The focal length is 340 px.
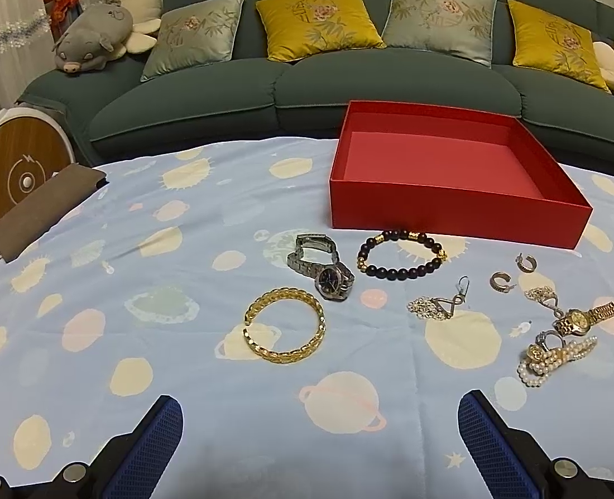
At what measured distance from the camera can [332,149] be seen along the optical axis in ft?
1.444

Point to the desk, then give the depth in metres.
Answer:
(45, 244), 0.368 metres

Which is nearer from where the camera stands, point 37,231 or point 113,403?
point 113,403

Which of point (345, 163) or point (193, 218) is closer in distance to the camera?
point (193, 218)

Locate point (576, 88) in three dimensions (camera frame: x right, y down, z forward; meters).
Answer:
(0.884, -0.597, 0.814)

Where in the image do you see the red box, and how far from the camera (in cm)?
(455, 209), 26.7 cm

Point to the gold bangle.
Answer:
(284,325)

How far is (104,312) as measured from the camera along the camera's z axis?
0.854 ft

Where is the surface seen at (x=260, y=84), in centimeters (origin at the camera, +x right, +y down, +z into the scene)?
(-13.7, -49.2, 93.4)

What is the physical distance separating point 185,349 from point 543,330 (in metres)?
0.259

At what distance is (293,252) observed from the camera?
0.291 m

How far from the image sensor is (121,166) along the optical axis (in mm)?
509

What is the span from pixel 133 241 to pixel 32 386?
181 mm

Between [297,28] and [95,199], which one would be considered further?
[297,28]

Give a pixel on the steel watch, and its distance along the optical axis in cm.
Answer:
(324,265), 26.3 cm

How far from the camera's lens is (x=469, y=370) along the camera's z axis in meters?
0.189

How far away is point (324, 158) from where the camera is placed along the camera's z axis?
420 millimetres

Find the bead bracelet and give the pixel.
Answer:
(402,254)

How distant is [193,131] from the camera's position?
992 mm

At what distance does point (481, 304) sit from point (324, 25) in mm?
1210

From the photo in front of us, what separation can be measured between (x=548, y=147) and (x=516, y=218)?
2.798ft

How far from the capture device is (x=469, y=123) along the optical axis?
431mm
